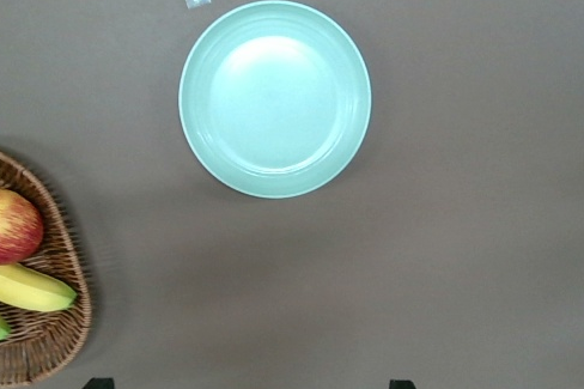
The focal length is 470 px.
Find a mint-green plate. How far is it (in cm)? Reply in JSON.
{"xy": [274, 101], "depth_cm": 49.4}
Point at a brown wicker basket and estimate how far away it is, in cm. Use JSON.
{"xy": [43, 341], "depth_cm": 53.0}
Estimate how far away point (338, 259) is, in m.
0.556
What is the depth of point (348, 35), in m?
0.490
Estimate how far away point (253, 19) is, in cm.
46.2
